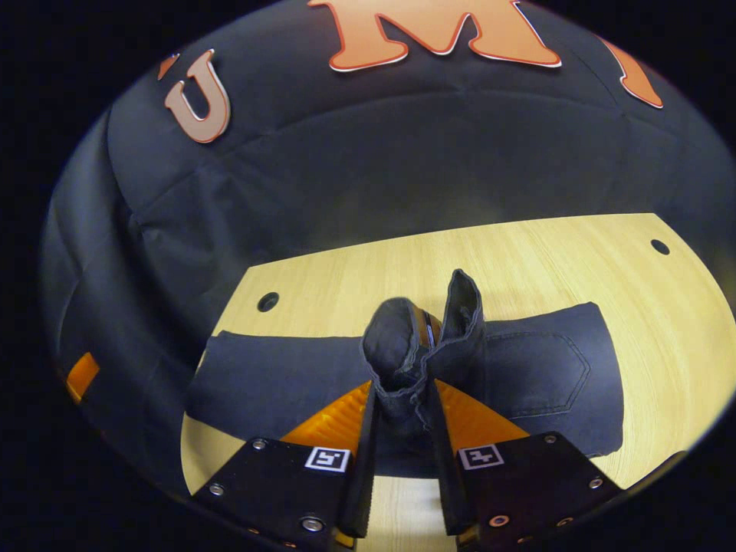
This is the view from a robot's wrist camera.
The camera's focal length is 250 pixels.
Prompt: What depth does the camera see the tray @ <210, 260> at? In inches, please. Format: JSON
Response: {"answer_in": null}

Prompt: Give the pixel coordinates of the pale wood-grain tabletop. Format: JSON
Response: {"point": [532, 254]}

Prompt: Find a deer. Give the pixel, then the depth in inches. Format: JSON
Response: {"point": null, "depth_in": null}

